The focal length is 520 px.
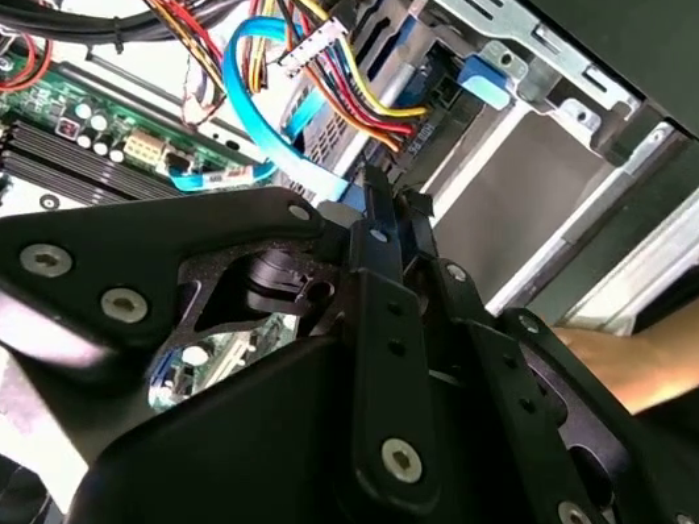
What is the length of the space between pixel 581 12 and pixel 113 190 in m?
0.279

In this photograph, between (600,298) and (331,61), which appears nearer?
(331,61)

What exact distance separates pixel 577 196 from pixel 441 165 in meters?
0.055

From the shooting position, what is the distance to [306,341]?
0.291 feet

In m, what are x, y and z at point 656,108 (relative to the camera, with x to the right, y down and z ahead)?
(0.099, -0.049, 0.163)

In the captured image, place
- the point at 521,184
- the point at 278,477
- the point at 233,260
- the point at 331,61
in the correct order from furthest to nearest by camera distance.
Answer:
1. the point at 521,184
2. the point at 331,61
3. the point at 233,260
4. the point at 278,477

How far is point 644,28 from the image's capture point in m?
0.144

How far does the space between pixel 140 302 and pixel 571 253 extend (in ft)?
0.542

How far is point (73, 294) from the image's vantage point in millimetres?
67

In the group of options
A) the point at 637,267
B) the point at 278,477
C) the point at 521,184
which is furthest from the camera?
the point at 637,267

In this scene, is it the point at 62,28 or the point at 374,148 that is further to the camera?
the point at 62,28

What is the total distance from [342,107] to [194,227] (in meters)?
0.083

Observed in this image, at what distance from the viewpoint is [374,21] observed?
23.0cm

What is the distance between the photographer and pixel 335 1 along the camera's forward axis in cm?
25.9

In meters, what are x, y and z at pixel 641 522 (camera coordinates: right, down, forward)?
(0.047, 0.042, 0.084)

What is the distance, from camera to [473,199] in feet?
0.951

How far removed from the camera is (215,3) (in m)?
0.227

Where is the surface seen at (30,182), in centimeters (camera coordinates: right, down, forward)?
(-19.0, -4.8, 30.8)

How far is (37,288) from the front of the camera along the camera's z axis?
6.5 cm

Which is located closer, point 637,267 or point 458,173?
point 458,173

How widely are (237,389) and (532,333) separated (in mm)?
73

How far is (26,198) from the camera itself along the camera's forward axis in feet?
1.052
